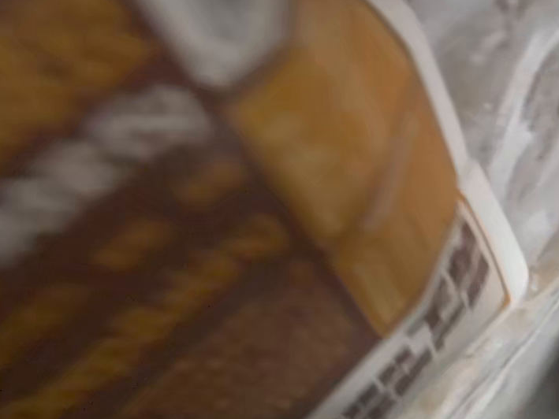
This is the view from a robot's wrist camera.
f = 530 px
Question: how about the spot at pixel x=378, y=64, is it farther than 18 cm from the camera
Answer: No

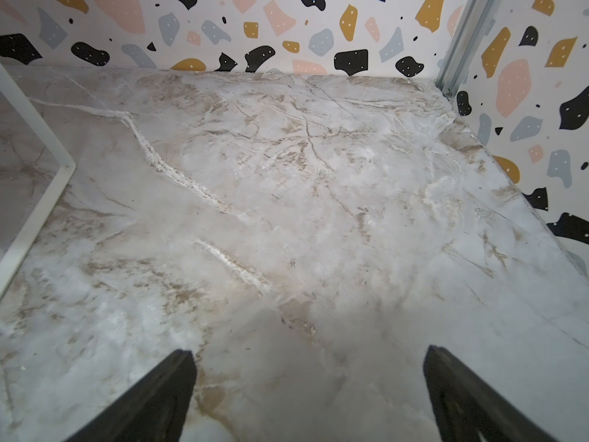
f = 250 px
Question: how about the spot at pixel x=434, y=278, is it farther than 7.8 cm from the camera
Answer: Yes

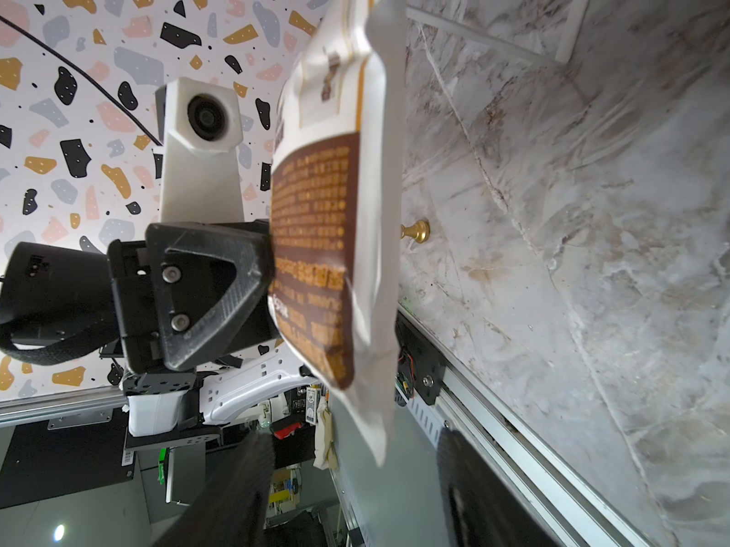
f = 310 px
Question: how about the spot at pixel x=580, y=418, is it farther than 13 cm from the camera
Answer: Yes

